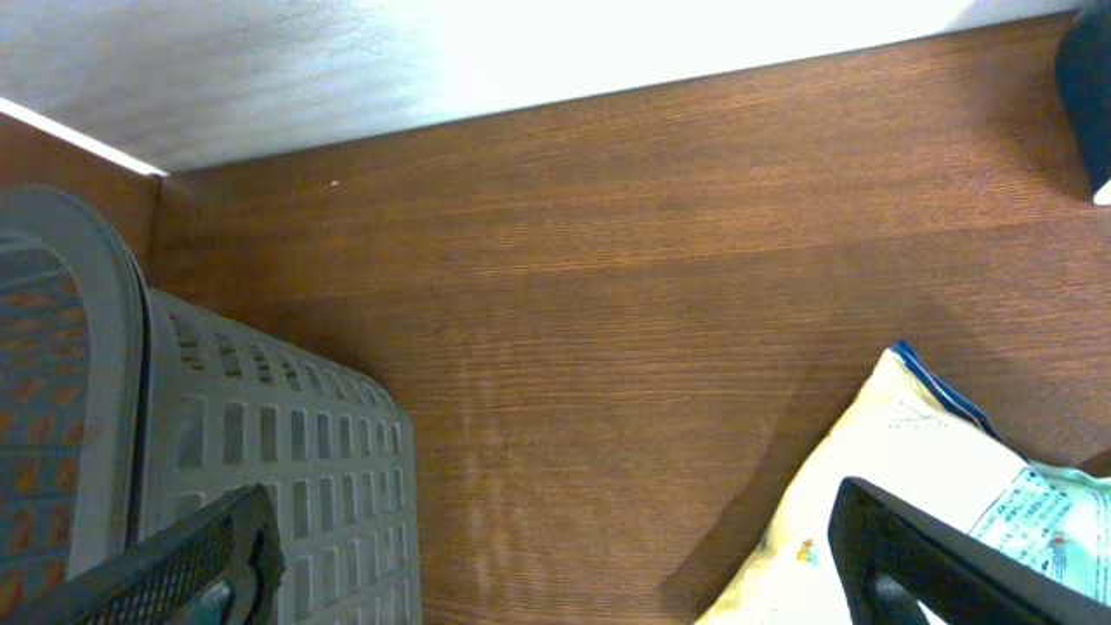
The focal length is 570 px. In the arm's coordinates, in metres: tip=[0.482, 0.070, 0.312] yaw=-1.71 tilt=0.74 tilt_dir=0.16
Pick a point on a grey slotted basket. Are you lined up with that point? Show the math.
Grey slotted basket: at (268, 415)
Going straight down, the gripper lands at: (672, 469)
Offset right in the picture: about -0.189 m
Offset up in the picture: about 0.028 m
Picture right, in the arm's axes = (cos(yaw), sin(yaw)) = (cos(-1.71), sin(-1.71)) = (-0.139, -0.990)
Picture up, in the arm's axes = (-sin(yaw), cos(yaw)) = (0.990, -0.139)
Move = offset right * picture right + offset up * picture up = -0.189 * (-0.139, -0.990) + 0.028 * (0.990, -0.139) = (0.054, 0.183) m
New position = tip + move = (0.482, 0.070) + (0.054, 0.183) = (0.536, 0.253) m
Distance to move = sqrt(0.054^2 + 0.183^2) = 0.191 m
Lined up (within 0.02 m)? 0.191 >= 0.02, so no
